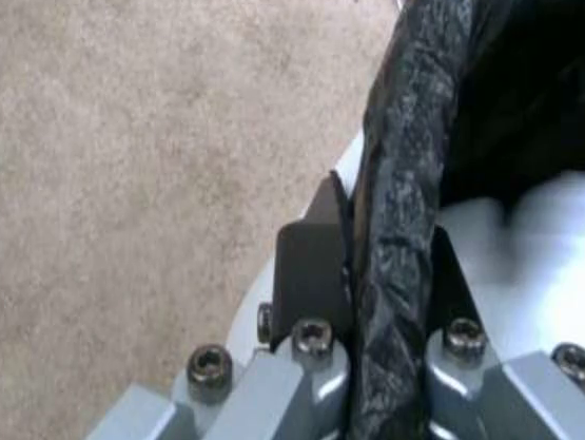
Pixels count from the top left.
> Could you estimate how far pixel (15, 99) is from the camera?
18.3 inches
> I'd like the distance from the camera to pixel (245, 267).
19.0 inches
> What distance separates pixel (35, 22) from the camera?
19.8 inches
> Report the depth value at pixel (161, 49).
21.5 inches
> If you measured from the camera, would pixel (317, 32) or pixel (78, 54) be closer?
pixel (78, 54)
> What's the z-distance of pixel (394, 251) from the camera?
3.8 inches
> Pixel (161, 49) to pixel (78, 54), how far?
3.2 inches
